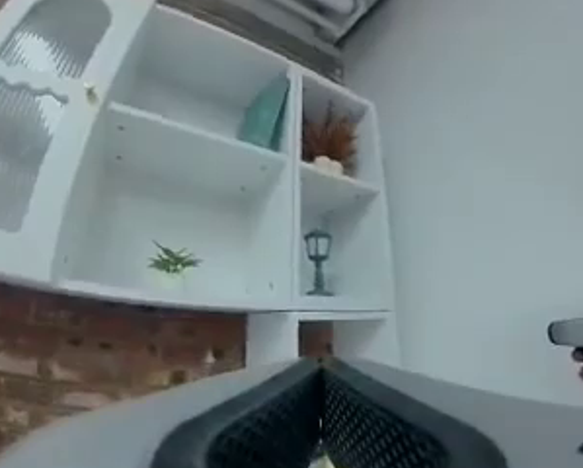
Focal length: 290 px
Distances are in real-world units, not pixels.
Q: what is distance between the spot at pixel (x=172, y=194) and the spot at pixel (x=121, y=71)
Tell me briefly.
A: Best guess: 32.1 centimeters.
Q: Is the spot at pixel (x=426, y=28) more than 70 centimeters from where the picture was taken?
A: Yes.
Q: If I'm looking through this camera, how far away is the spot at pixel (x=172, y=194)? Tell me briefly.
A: About 73.9 centimeters.
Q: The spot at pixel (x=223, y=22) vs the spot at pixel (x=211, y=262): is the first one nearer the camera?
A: No.
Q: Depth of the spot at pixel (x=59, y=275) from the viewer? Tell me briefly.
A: Somewhere near 39.2 centimeters.
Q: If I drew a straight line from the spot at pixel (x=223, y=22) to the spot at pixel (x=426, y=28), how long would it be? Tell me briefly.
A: roughly 88.1 centimeters
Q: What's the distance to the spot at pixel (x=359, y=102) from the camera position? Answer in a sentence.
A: Its depth is about 86.7 centimeters.
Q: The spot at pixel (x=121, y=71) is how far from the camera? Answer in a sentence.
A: It's 52.0 centimeters away.
